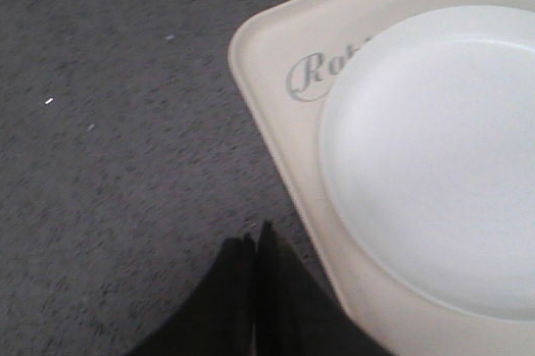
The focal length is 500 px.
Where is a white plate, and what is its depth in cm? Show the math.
Pixel: (452, 132)
Edge pixels: (452, 7), (452, 307)
Size in pixels = 307 - 7 = 300 px
Actual size ≈ 17.6 cm
Depth = focal length × actual size / size in pixels = 500 × 17.6 / 300 = 29.3 cm
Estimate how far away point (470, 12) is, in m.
0.305
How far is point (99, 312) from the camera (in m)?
0.284
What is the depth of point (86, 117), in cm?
33.6
